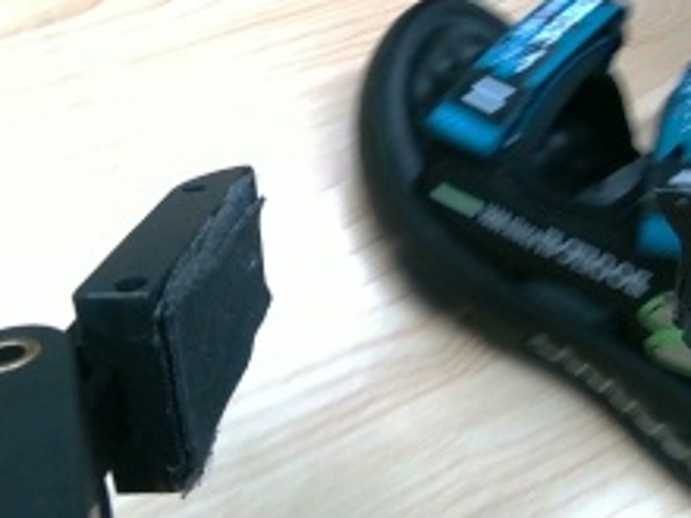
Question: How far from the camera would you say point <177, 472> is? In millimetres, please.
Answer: Approx. 82 millimetres.

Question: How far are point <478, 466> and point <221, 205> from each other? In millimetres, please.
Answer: Approx. 113 millimetres.

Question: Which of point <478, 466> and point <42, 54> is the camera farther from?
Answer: Point <42, 54>.

